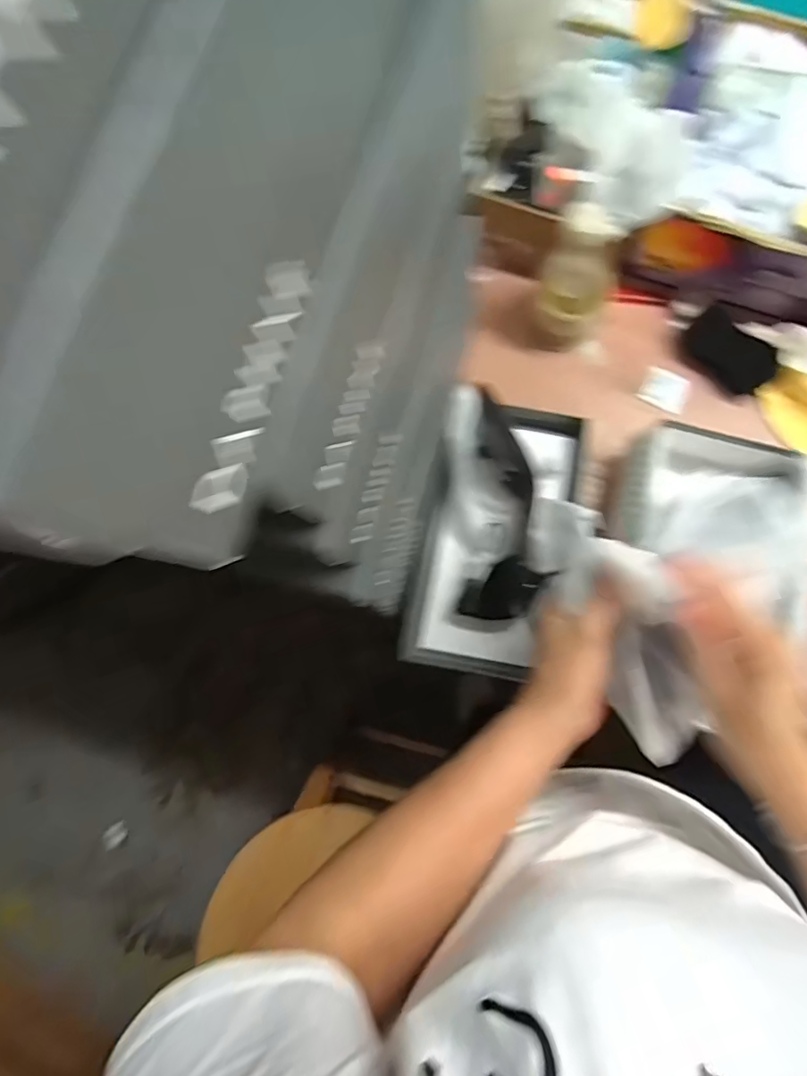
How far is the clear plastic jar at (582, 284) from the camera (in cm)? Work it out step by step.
Edge pixels: (601, 207), (547, 346)
Actual span: about 17.0 cm
Span in pixels = sqrt((601 - 547)^2 + (346 - 207)^2) = 149 px
Focal length: about 560 px
Distance = focal length * actual span / span in pixels = 560 * 17.0 / 149 = 63.9 cm
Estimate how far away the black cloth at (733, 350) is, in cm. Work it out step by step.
Edge pixels: (690, 322), (765, 384)
Actual span: about 12.1 cm
Span in pixels = sqrt((765 - 690)^2 + (384 - 322)^2) = 97 px
Distance = focal length * actual span / span in pixels = 560 * 12.1 / 97 = 69.9 cm
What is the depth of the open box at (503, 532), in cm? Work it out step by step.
Edge pixels: (522, 409), (466, 672)
Actual span: about 30.1 cm
Span in pixels = sqrt((522 - 466)^2 + (672 - 409)^2) = 269 px
Distance = focal length * actual span / span in pixels = 560 * 30.1 / 269 = 62.7 cm
